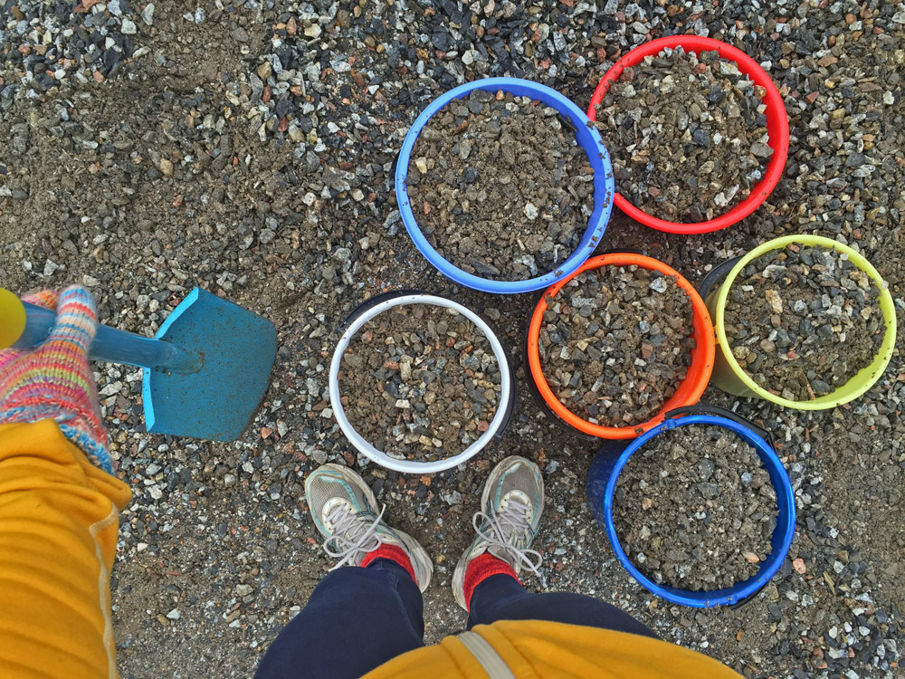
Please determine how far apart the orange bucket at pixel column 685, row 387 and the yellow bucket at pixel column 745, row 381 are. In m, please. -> 0.086
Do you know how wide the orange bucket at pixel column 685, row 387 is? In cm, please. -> 27.6
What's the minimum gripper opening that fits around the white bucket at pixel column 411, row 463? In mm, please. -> 269
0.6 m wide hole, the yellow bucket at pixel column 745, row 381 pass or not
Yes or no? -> yes
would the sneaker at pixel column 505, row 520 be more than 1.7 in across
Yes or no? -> yes
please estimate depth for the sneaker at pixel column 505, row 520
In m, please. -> 1.078
